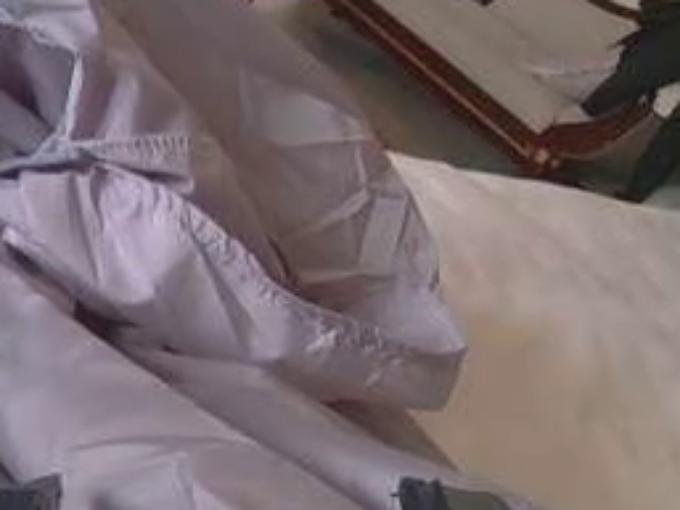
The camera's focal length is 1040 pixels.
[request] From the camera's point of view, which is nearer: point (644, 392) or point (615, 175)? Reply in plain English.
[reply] Point (644, 392) is nearer.
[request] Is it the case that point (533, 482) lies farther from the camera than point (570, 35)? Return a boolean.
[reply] False
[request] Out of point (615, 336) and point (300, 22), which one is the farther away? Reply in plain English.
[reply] That would be point (300, 22).
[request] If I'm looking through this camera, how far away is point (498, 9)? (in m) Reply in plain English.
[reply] It's roughly 4.04 metres from the lens.
